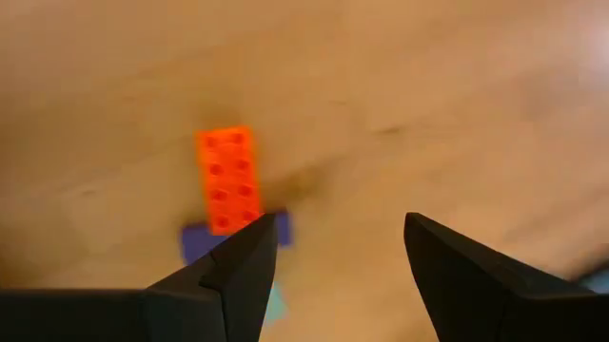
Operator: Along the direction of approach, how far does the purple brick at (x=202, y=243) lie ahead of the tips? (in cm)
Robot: 8.6 cm
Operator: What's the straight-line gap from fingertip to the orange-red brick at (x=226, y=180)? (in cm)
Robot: 10.3 cm
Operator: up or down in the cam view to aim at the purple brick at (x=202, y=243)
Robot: down
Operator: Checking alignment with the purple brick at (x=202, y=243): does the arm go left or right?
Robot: left
